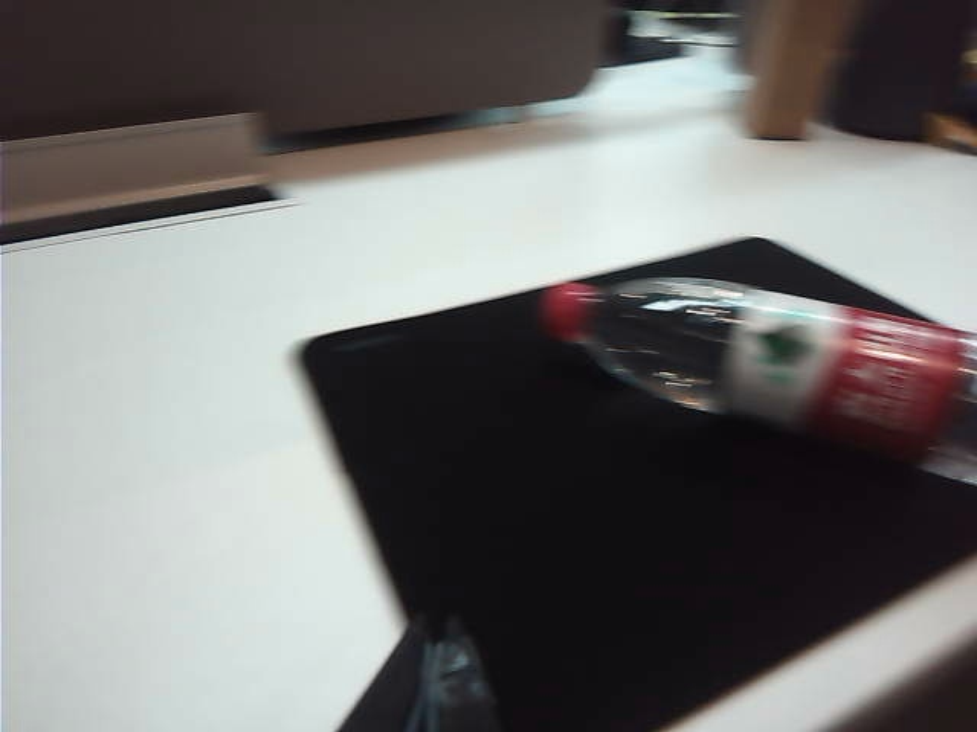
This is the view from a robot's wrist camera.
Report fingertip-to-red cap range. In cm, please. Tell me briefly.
27.5 cm, roughly.

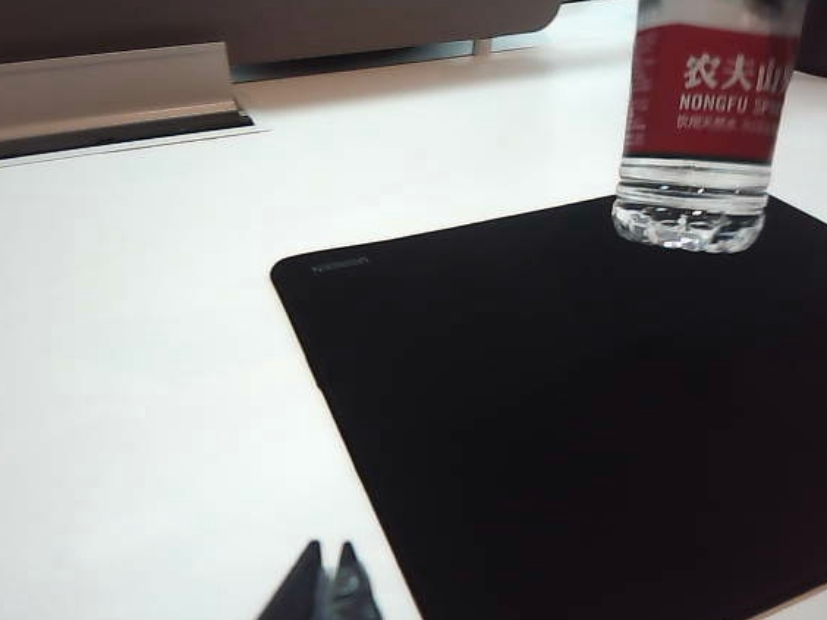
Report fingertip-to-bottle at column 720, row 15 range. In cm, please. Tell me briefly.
25.8 cm, roughly.

